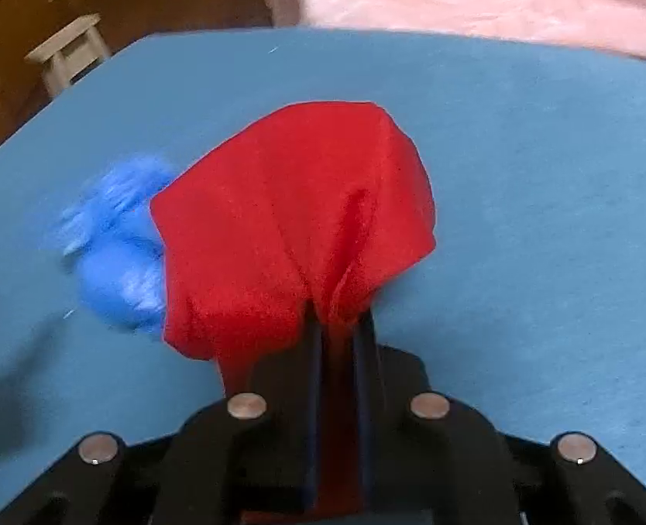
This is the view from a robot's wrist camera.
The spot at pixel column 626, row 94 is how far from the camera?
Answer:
23.0 centimeters.
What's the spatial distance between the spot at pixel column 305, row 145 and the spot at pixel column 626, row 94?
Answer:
22.8 centimeters.
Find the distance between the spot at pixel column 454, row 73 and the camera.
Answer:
27.4 centimeters.
